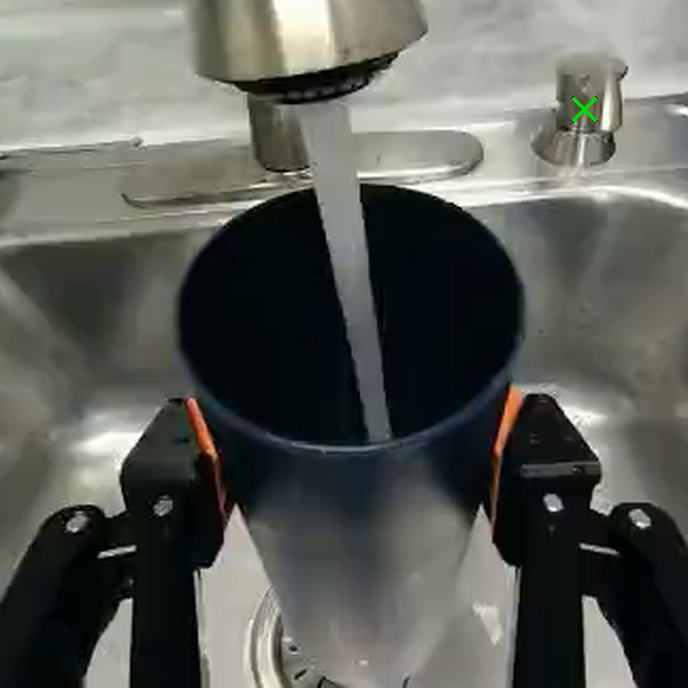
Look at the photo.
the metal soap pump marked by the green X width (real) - 0.042 meters
